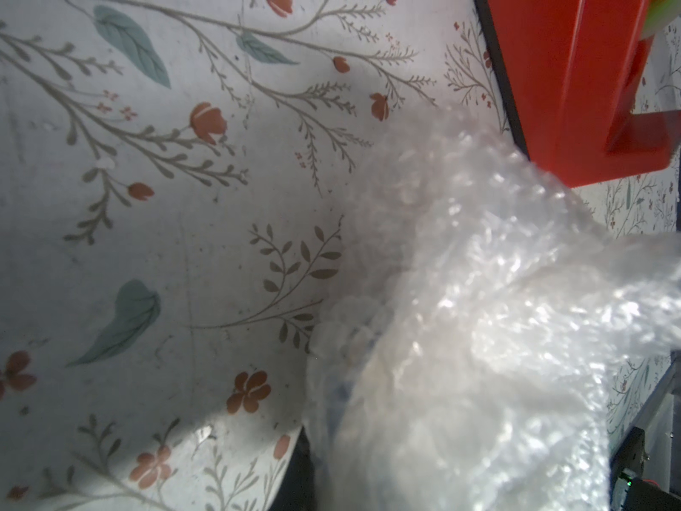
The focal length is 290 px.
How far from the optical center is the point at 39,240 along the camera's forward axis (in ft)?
0.254

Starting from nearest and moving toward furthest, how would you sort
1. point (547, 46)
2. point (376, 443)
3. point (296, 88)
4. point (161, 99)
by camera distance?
point (376, 443)
point (161, 99)
point (296, 88)
point (547, 46)

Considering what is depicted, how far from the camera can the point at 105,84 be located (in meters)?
0.082

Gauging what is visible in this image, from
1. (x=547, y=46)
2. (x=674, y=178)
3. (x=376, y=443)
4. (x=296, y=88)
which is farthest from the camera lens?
(x=674, y=178)

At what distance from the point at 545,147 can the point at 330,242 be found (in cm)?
15.8

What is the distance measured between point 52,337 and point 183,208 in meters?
0.049

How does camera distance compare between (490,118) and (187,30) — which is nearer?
(187,30)

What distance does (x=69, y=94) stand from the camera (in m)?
0.079

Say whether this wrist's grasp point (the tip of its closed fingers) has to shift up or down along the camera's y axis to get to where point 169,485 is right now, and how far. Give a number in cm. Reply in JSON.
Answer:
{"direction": "down", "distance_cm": 2.5}

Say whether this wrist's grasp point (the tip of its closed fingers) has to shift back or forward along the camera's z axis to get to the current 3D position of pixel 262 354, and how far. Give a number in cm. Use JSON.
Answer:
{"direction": "forward", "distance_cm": 1.8}

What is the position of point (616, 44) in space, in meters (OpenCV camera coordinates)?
(0.130, -0.093, 0.137)

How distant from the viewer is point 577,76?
15.3 cm

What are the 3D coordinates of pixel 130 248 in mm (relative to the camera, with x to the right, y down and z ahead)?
(-66, -2, 88)

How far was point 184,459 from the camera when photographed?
101 millimetres

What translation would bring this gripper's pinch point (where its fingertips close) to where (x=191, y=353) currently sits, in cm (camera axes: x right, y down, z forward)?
(-5.1, -1.8, 0.4)

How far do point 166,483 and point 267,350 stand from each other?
0.170 ft

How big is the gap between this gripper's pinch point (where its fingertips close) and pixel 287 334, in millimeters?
37

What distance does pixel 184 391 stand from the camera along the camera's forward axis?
9.9cm

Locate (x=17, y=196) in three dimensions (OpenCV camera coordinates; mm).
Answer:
(-86, -15, 75)

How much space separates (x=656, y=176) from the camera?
1.228 feet

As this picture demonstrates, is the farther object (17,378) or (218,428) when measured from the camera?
(218,428)

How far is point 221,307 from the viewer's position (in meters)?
0.104

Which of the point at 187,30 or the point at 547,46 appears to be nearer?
the point at 187,30

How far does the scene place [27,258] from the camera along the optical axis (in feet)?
0.251

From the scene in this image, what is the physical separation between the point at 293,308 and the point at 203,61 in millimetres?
89

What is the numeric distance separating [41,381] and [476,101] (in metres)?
0.225

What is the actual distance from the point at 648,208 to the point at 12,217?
55.9 centimetres
